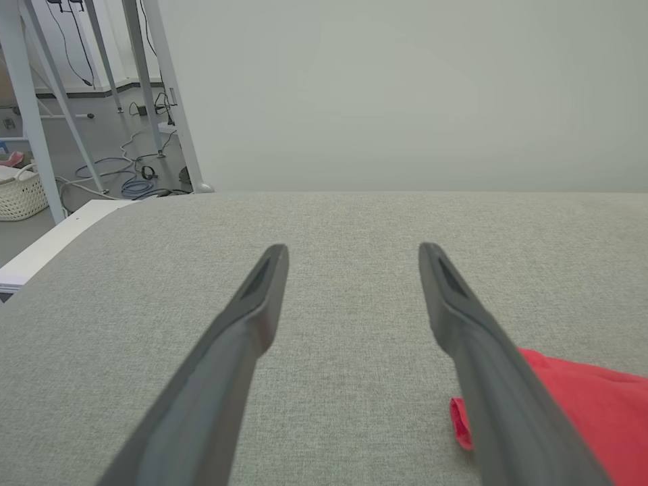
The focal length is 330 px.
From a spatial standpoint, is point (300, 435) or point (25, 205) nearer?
point (300, 435)

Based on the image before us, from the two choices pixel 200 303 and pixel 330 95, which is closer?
pixel 200 303

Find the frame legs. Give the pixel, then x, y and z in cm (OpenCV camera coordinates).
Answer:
(29, 115), at (-79.9, -34.7, 88.2)

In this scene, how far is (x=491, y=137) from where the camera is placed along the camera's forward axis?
0.62m

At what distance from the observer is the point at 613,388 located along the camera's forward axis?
0.19 meters

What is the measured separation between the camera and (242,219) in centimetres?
42.1

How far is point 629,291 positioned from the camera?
0.29m

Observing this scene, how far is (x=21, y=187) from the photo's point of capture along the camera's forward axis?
3.651ft

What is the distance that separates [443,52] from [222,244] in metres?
0.49

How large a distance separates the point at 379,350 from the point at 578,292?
20.0 centimetres

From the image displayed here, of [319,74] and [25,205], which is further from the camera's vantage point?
[25,205]

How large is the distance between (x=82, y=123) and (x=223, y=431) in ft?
9.14

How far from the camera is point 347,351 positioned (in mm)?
257

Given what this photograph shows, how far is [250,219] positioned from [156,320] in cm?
16.9

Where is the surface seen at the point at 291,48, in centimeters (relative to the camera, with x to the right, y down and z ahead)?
(-5.7, -34.7, 57.5)

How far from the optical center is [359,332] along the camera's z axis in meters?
0.27

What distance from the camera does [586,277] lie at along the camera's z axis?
306mm

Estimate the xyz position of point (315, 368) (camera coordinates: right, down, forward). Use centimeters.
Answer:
(-0.6, 9.4, 24.7)
